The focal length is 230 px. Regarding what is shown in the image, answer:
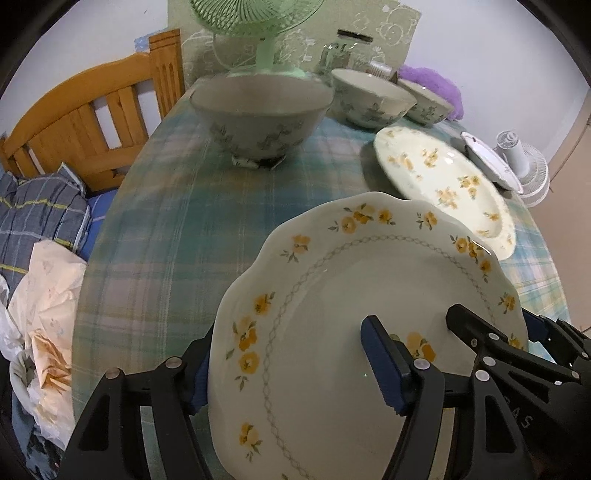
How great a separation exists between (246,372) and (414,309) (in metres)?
0.110

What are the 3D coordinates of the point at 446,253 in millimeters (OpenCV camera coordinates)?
(108, -3, 140)

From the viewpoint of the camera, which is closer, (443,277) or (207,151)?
(443,277)

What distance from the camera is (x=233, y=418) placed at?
0.245 ft

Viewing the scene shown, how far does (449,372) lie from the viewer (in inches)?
4.43

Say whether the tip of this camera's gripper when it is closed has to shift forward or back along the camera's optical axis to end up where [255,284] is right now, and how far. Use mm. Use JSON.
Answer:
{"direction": "back", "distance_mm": 28}

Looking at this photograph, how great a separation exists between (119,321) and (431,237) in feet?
0.741

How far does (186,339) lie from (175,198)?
12.0 cm

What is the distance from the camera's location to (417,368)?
0.069 metres

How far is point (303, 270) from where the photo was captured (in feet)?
0.396

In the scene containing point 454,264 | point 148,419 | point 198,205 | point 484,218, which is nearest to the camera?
point 148,419

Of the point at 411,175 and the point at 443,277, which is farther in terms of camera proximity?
the point at 411,175

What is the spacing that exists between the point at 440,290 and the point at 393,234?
0.054 metres

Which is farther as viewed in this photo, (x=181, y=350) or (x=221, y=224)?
(x=221, y=224)

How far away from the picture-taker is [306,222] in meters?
0.119

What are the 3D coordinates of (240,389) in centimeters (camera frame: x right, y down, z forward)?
(-2.5, 5.8, 8.5)

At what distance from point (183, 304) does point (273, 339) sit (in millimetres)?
67

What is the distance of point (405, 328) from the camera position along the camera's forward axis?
12.7 centimetres

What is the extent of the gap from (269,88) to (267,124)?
0.344 feet

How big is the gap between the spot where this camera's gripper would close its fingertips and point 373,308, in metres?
0.047

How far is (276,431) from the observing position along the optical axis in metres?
0.087

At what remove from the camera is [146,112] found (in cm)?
42.2

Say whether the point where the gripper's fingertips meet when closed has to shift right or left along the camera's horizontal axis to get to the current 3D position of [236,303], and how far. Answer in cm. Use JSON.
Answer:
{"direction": "left", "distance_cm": 2.6}

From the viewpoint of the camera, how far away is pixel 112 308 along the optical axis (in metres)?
0.118

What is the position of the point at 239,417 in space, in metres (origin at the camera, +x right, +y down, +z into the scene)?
(-0.025, 0.069, 0.078)

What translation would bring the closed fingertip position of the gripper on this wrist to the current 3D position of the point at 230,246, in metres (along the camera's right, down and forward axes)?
(-0.048, -0.043, 0.027)

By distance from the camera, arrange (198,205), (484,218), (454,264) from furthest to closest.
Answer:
(484,218) > (198,205) > (454,264)
